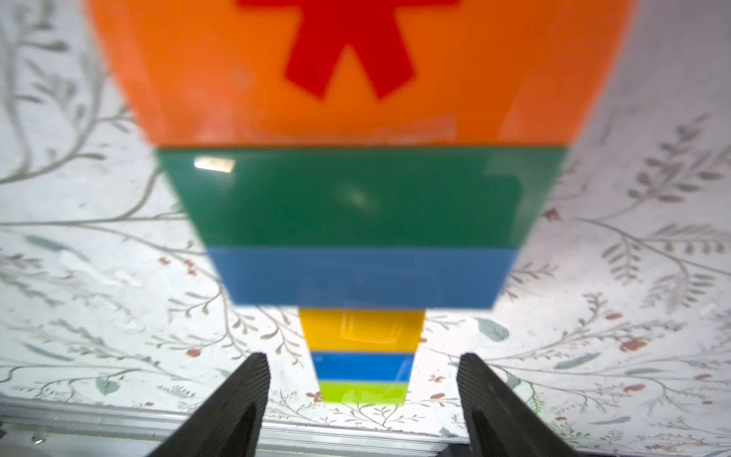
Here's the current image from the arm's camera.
Judging from the image, how far is the surface at (164, 238) from the surface at (339, 437), in millimetres?
Around 235 mm.
Judging from the image, how far is the surface at (137, 432) from the surface at (499, 398), in millimetres?
Around 333 mm.
Judging from the image, how far is the surface at (65, 406) from the surface at (607, 219), in millimetres?
Around 369 mm.
From where this photo was taken, how far away is the surface at (339, 437), in millimetres?
Around 237 mm.
